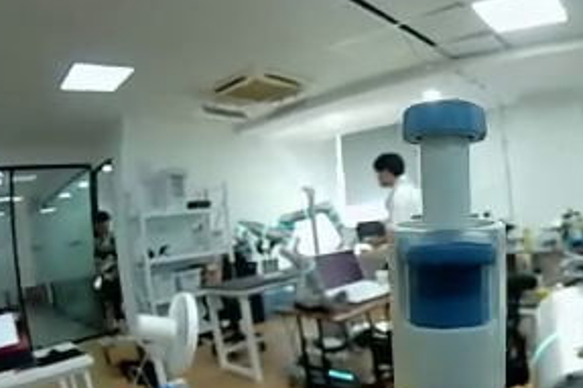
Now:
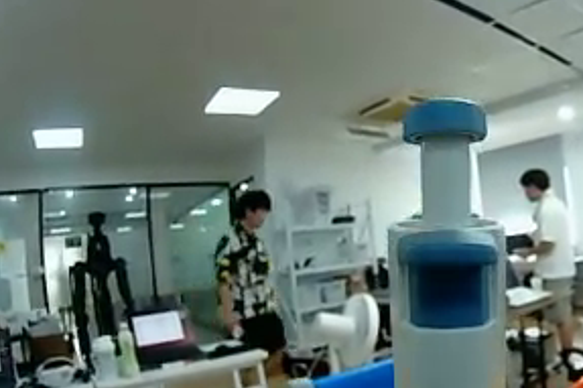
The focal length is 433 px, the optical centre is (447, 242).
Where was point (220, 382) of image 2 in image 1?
[76, 383]
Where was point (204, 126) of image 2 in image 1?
[61, 105]
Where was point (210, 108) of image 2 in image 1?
[65, 85]
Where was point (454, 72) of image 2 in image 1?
[311, 49]
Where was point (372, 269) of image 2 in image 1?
[229, 257]
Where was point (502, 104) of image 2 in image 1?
[362, 85]
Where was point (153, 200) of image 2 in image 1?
[17, 184]
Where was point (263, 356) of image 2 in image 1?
[88, 362]
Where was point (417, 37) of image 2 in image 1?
[271, 11]
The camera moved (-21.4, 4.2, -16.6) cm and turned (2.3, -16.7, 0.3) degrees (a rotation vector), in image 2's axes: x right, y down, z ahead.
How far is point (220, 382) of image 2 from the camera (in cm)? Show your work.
In image 1: (76, 383)
Lens distortion: too large to triangulate
Depth ≈ 334.7 cm
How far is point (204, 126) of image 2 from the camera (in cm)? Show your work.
In image 1: (61, 105)
Lens distortion: too large to triangulate
Depth ≈ 396.2 cm
